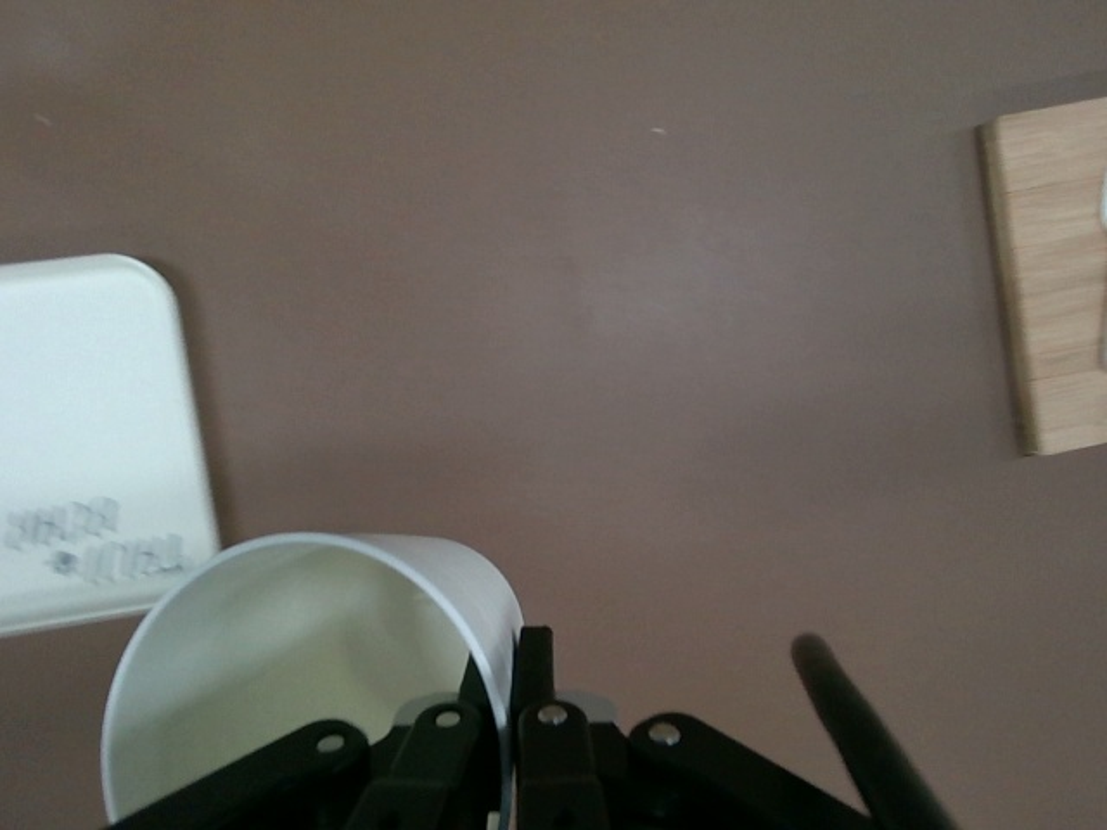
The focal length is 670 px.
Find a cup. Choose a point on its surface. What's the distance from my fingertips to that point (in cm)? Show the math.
Where the fingertips would meet: at (513, 661), depth ≈ 16.4 cm
Cup: at (298, 630), depth ≈ 18.8 cm
Forward = object depth - fingertip depth = 18.8 - 16.4 = 2.4 cm
Right of the fingertips ≈ -6.2 cm
Down from the fingertips ≈ 0.0 cm
Total distance = √(forward² + right² + down²) = √(2.4² + (-6.2)² + 0.0²) = 6.6 cm
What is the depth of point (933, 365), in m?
0.472
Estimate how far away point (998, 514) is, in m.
0.484
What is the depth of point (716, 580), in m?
0.465
